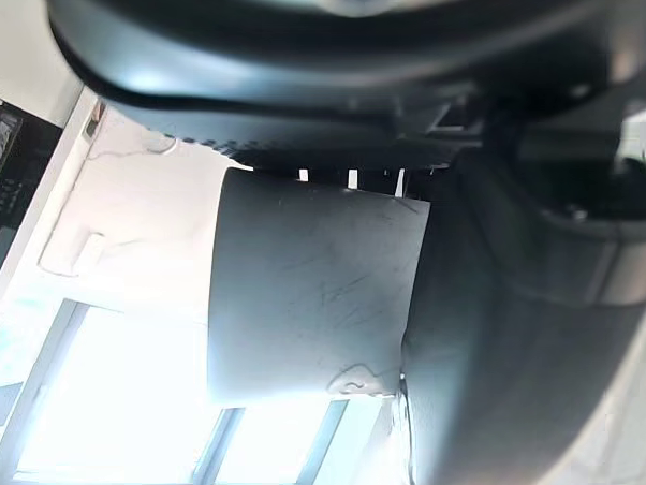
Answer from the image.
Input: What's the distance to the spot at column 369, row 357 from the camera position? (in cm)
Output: 8.4
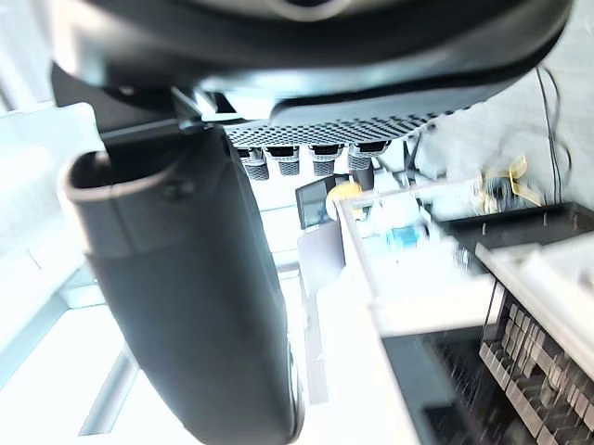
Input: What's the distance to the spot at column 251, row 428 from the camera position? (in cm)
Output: 8.0
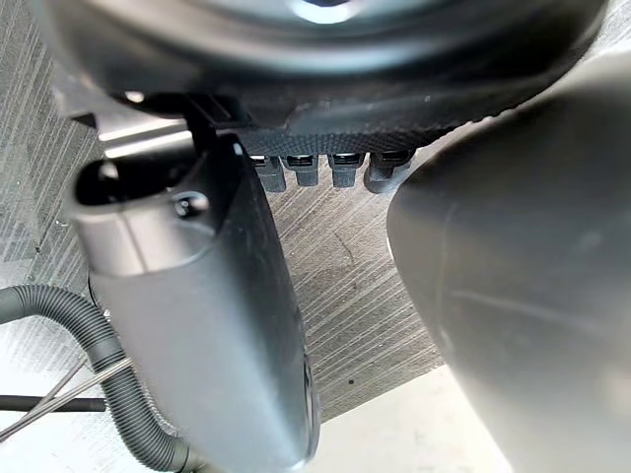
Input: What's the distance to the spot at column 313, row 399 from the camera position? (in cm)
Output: 9.3
